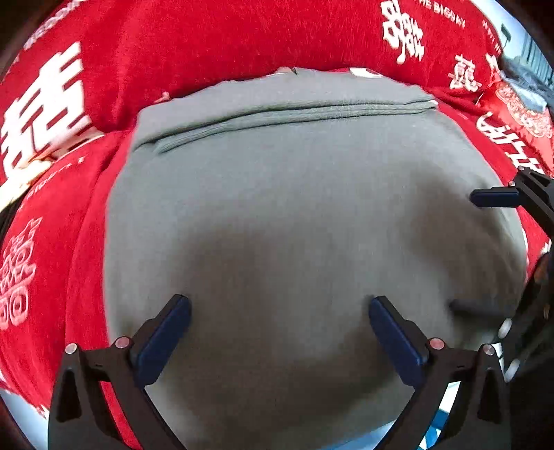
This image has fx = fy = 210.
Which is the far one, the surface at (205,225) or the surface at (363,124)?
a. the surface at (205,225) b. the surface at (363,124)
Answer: b
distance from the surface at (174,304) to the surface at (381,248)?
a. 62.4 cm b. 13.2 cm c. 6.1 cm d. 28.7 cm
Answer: b
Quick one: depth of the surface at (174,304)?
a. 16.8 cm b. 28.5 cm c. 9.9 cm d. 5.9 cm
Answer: c
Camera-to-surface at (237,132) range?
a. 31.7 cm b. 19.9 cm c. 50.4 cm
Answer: b
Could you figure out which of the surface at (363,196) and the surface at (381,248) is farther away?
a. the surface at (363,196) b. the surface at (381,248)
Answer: a
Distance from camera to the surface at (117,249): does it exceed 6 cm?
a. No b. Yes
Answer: b
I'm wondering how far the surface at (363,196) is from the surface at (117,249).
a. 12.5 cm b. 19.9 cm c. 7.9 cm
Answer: b
